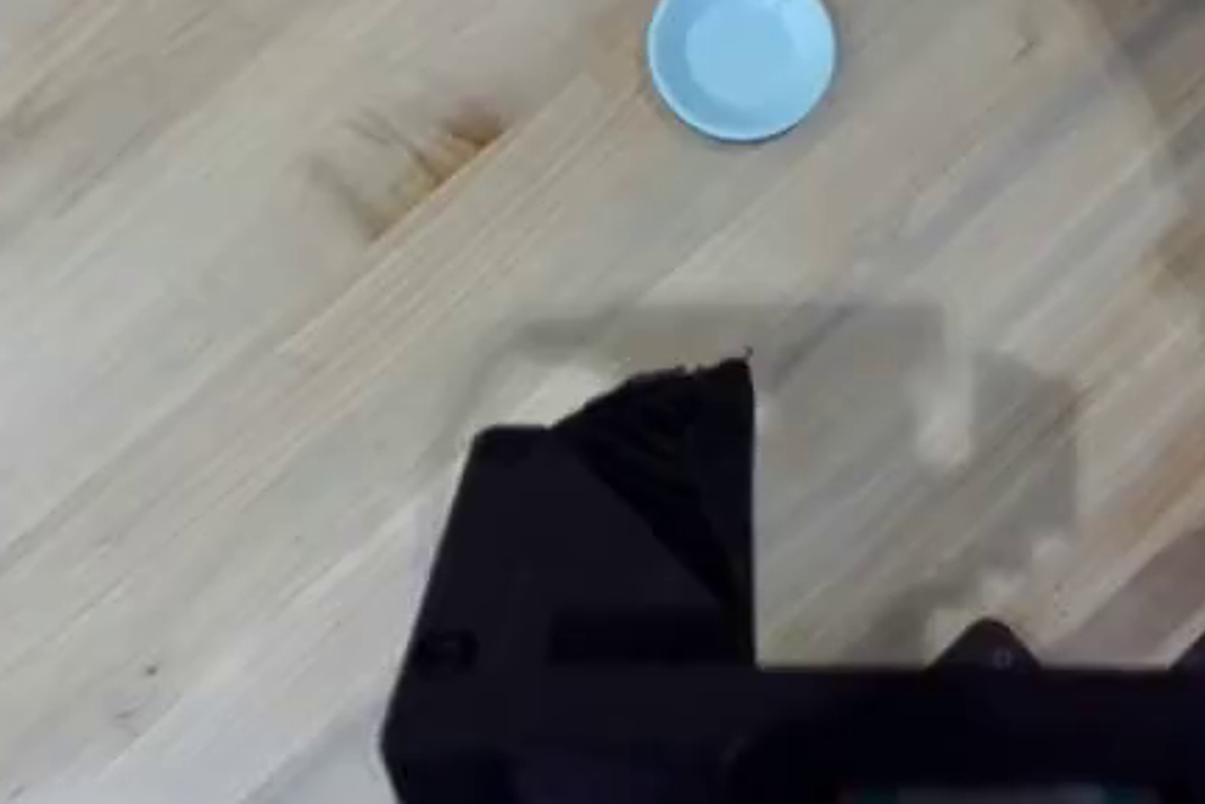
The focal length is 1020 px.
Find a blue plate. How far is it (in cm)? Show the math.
Position in the image: (740, 48)
Opposite edges: (645, 48), (838, 48)
Size in the image = 838 - 645 = 193 px
Physical size: about 8.1 cm
Distance from the camera = focal length * physical size / size in the image = 1020 * 8.1 / 193 = 42.8 cm
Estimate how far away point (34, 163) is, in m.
0.42
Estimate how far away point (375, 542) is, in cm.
41.5
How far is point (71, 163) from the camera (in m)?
0.42
